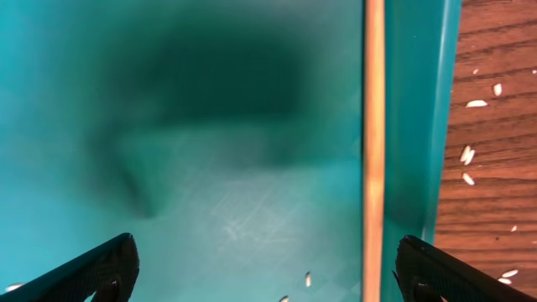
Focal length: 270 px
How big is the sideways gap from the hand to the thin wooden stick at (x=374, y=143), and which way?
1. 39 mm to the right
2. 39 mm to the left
1.

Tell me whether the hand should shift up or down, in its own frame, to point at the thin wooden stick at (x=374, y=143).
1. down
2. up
2.

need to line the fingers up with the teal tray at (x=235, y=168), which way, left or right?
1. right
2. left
2.

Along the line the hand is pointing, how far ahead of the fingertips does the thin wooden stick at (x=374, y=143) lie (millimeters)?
19 mm.

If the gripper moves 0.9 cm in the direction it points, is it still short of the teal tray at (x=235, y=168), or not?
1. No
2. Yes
2.

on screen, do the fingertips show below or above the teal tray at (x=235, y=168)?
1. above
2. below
2.

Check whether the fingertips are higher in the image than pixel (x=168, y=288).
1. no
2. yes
2.

